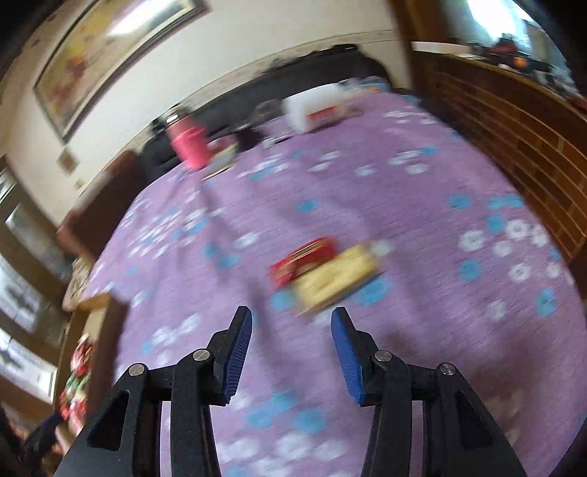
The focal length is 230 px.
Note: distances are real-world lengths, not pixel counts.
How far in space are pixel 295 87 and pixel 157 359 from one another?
147.1 cm

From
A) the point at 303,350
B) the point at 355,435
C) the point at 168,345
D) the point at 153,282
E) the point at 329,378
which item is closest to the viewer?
the point at 355,435

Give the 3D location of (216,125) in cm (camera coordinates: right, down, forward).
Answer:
(-48.2, -84.1, 125.4)

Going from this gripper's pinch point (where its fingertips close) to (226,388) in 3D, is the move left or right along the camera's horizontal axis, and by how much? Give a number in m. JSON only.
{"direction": "left", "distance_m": 0.023}

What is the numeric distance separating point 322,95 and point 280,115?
0.12m

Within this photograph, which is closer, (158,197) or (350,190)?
(350,190)

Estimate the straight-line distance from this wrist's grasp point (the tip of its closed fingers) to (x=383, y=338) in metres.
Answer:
0.08

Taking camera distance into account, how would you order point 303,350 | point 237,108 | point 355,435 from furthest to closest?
1. point 237,108
2. point 303,350
3. point 355,435

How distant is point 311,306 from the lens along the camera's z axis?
0.18 metres

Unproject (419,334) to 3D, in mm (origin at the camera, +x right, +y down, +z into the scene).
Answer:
(98, 61, 141)

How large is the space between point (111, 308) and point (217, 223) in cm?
23.4

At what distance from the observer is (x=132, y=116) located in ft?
4.16

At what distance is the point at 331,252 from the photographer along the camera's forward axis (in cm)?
20.5

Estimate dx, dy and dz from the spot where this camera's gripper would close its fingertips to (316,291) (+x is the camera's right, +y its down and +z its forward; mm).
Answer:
(22, -4, 61)

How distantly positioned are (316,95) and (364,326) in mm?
413

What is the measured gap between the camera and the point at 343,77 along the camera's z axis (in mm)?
1034

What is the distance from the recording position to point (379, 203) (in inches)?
9.20

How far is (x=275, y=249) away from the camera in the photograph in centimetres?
25.2

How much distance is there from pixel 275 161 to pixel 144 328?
13.86 inches

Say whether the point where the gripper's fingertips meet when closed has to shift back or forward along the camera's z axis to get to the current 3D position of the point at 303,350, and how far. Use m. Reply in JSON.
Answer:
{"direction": "forward", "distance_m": 0.041}

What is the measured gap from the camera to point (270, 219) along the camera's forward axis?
0.945 ft

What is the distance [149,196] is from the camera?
1.947 ft

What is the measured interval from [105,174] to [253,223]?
1699 mm

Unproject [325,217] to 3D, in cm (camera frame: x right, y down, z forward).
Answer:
(4.1, -4.1, 25.3)

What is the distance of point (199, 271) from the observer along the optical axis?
277 mm

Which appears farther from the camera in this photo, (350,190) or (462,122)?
(462,122)

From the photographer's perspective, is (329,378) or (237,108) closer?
(329,378)
